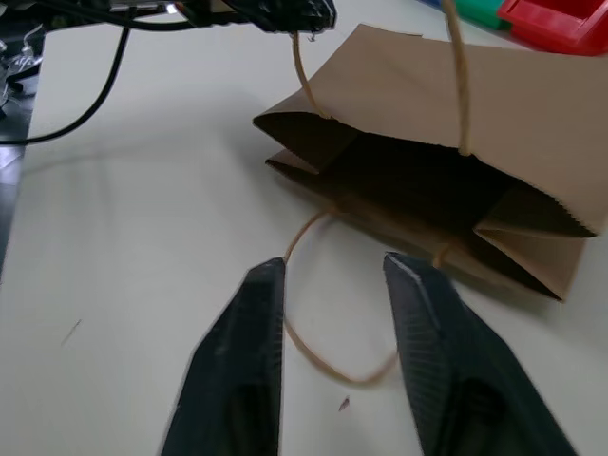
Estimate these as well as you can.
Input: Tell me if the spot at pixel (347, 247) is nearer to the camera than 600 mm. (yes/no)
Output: Yes.
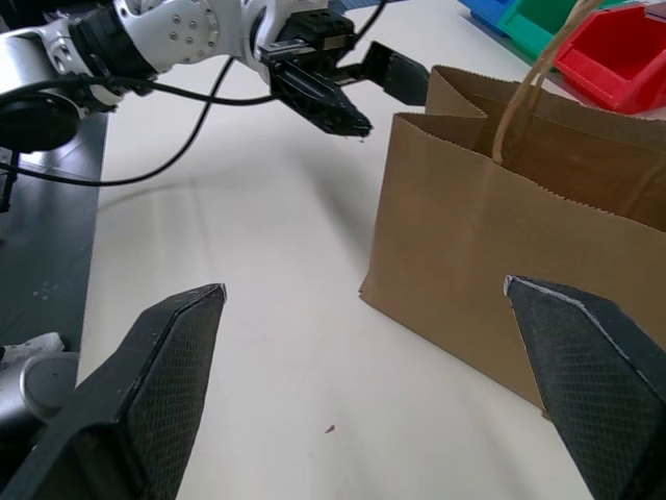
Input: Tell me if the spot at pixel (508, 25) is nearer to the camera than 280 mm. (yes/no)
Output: No.
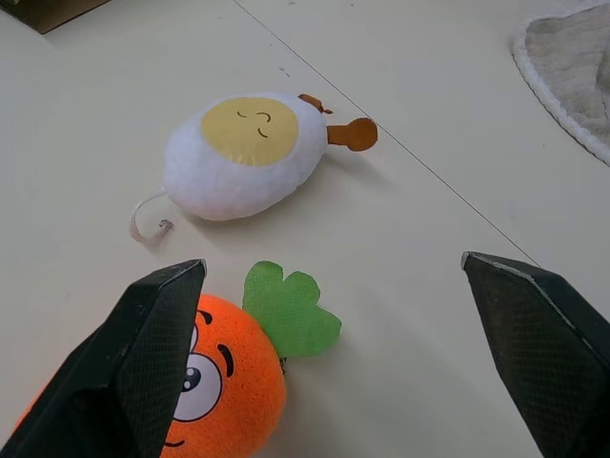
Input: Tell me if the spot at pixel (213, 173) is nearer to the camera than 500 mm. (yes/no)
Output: Yes.
